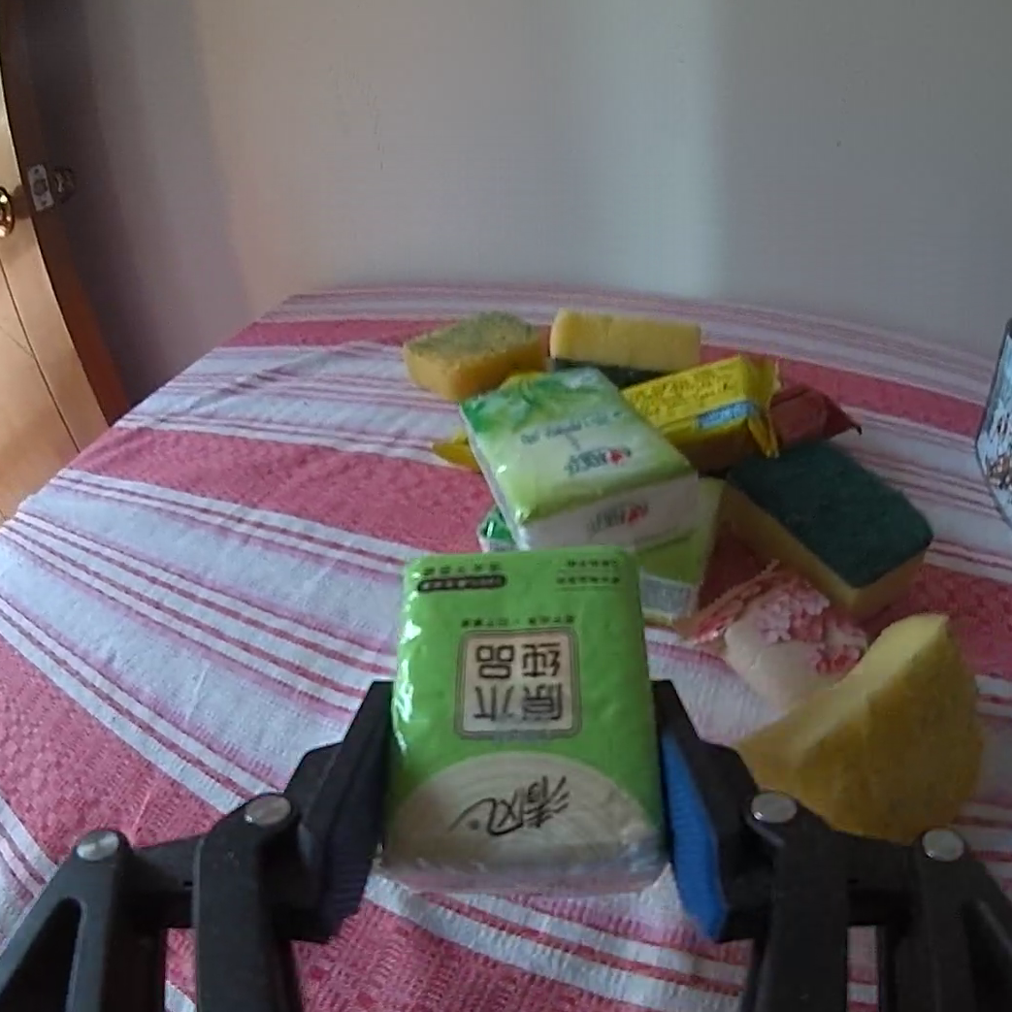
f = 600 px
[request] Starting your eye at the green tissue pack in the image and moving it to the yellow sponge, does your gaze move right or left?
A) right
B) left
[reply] A
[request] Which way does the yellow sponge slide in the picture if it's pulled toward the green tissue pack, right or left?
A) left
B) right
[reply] A
